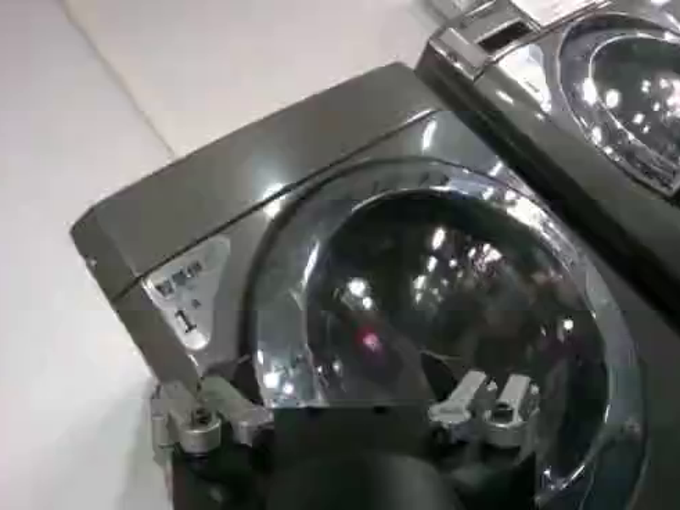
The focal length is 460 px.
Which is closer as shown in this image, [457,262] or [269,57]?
[457,262]

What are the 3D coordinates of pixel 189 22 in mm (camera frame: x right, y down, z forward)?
(-590, -905, 1745)

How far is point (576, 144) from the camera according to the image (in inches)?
34.57

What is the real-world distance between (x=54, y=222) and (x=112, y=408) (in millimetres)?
579

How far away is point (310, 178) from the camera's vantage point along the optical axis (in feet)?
2.211

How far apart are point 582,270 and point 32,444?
4.053 ft

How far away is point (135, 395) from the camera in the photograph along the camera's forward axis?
1153mm

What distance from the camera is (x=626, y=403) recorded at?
2.083ft

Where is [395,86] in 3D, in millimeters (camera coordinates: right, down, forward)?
(96, -295, 808)

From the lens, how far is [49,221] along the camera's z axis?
1298 mm

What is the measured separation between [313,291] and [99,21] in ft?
5.394

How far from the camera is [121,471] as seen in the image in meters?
1.074

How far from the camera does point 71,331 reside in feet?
3.873

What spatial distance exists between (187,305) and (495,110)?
2.255 feet

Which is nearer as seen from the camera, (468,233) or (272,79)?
(468,233)

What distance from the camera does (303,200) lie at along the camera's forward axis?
653 millimetres

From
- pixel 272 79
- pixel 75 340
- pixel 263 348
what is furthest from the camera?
pixel 272 79

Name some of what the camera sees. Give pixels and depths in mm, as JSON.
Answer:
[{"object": "dryer door", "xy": [457, 319], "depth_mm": 705}]
